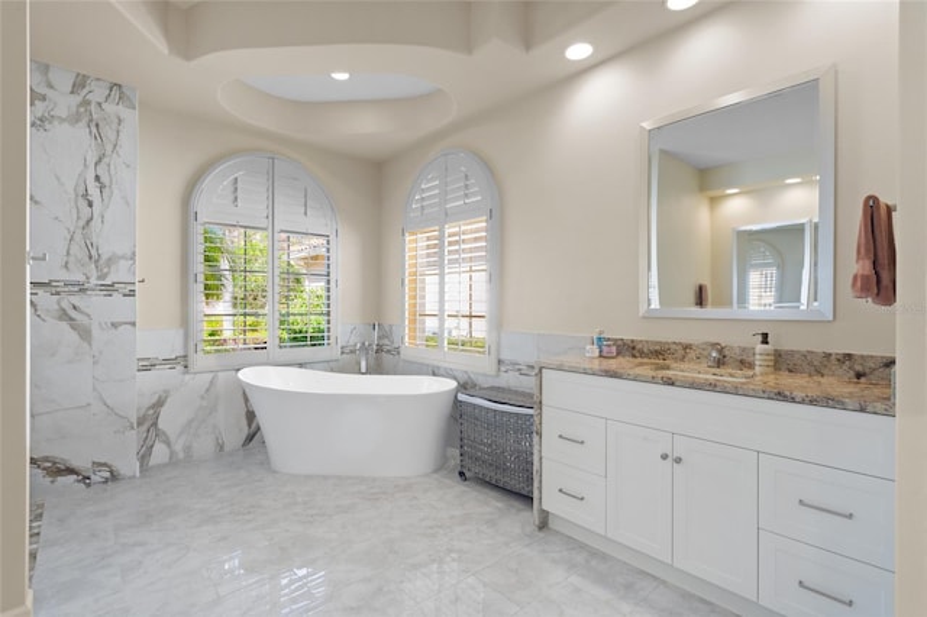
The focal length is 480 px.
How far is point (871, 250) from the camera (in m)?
1.617
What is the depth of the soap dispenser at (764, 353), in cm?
209.2
